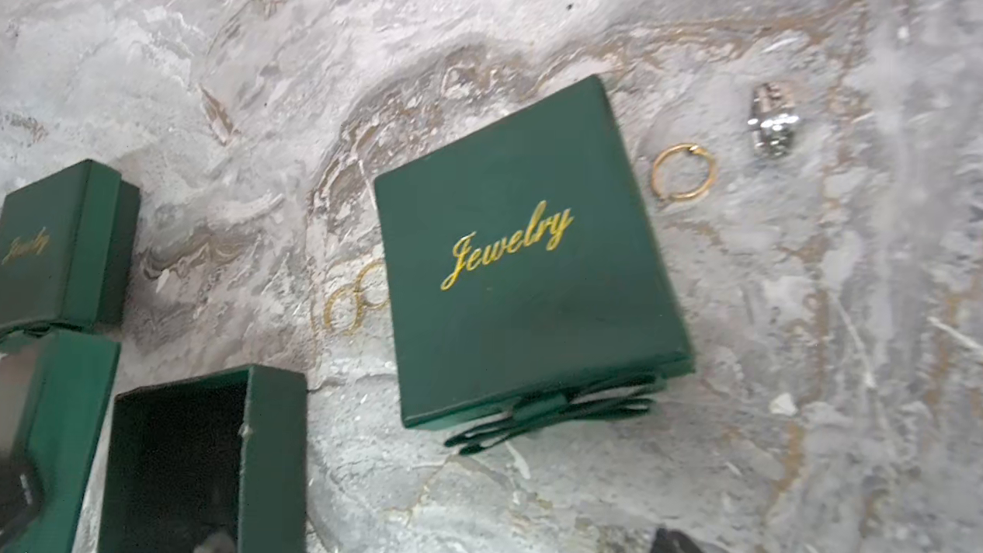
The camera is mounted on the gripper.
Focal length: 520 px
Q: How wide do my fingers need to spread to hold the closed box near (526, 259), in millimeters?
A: approx. 85 mm
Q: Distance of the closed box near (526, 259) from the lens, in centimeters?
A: approx. 15.9 cm
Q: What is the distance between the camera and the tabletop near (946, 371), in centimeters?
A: approx. 13.6 cm
